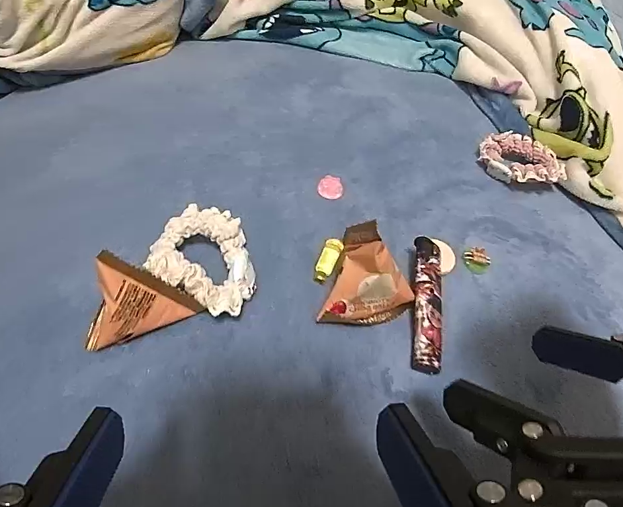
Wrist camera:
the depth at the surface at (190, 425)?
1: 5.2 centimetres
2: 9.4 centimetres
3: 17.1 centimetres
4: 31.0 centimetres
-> 3
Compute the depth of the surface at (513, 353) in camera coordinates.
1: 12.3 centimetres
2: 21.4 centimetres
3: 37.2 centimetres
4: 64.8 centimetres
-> 2
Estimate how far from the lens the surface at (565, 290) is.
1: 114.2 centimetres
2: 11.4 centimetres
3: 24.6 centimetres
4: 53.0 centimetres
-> 3
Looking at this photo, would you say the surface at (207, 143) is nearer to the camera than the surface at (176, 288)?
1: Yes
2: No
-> 2
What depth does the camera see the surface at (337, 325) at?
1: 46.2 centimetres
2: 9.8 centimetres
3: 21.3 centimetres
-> 3
